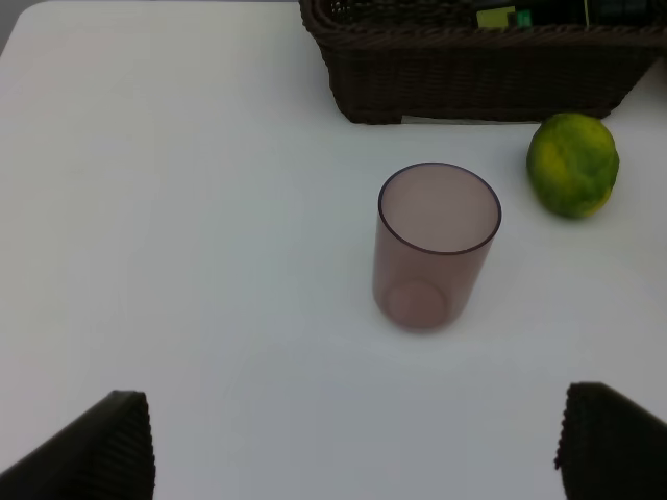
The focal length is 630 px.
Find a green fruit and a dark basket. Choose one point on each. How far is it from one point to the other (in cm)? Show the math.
Green fruit: pixel (573, 165), depth ≈ 43.0 cm
Dark basket: pixel (468, 84), depth ≈ 48.7 cm
Difference in the image plane ≈ 9.1 cm
Depth difference = 48.7 - 43.0 = 5.7 cm
Distance = sqrt(difference in the image plane^2 + depth difference^2) = sqrt(9.1^2 + 5.7^2) = 10.7 cm
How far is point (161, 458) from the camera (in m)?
0.353
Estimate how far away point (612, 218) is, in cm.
47.1
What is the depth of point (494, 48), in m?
0.448
